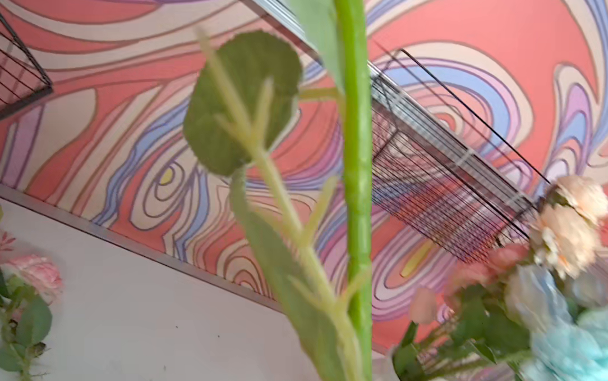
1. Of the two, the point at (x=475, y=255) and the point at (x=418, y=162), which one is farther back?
The point at (x=475, y=255).
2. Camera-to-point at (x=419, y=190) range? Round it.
Around 26 inches.
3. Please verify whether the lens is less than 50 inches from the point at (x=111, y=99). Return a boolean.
True
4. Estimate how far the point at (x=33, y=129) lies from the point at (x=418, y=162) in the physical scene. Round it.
Around 23 inches.
